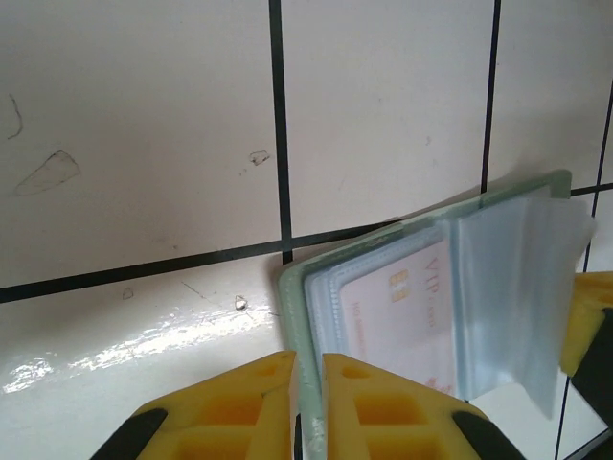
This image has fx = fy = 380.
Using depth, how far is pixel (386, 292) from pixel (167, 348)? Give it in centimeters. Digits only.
8.1
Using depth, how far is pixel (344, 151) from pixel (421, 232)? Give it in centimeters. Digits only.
4.7
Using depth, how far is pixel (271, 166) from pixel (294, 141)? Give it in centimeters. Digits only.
1.1
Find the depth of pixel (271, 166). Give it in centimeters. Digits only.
12.3
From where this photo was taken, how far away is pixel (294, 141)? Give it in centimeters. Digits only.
12.4
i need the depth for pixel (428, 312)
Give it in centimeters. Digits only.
16.0
